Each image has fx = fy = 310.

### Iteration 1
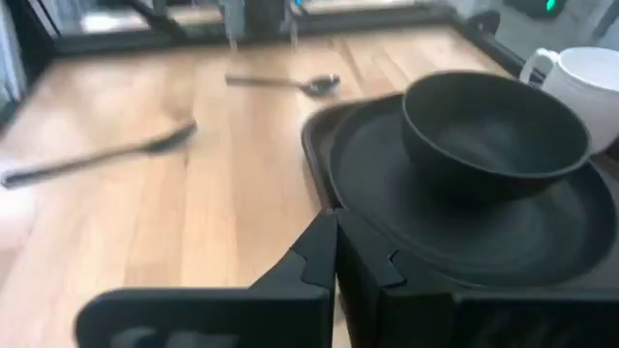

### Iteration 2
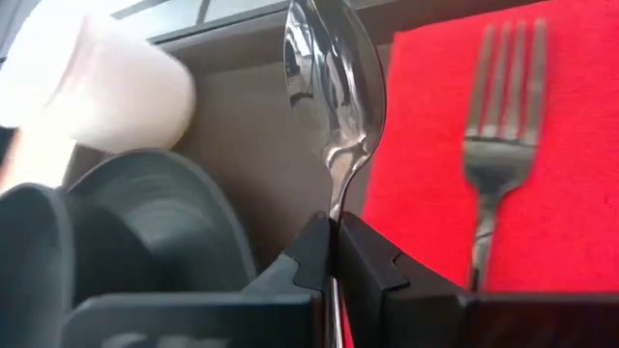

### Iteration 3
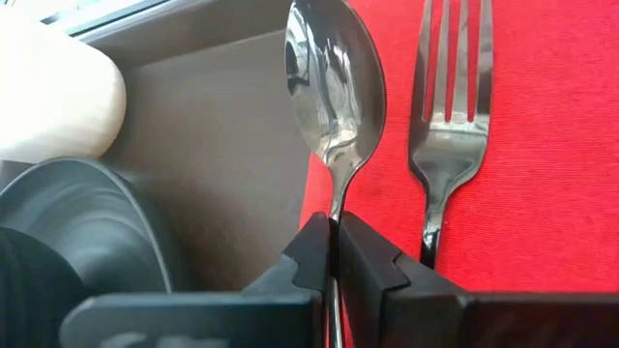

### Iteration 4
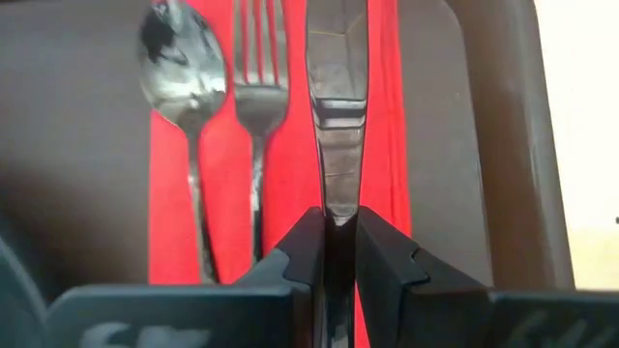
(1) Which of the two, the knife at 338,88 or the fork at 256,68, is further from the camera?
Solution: the fork
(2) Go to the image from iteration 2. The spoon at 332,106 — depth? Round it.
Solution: approx. 0.10 m
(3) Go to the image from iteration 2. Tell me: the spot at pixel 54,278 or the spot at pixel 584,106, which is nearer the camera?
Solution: the spot at pixel 584,106
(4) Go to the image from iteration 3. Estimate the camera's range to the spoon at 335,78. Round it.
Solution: approx. 0.10 m
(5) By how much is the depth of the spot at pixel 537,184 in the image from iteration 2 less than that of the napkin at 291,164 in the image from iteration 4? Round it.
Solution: 0.03 m
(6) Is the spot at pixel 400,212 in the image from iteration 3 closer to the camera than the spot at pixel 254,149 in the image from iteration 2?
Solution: yes
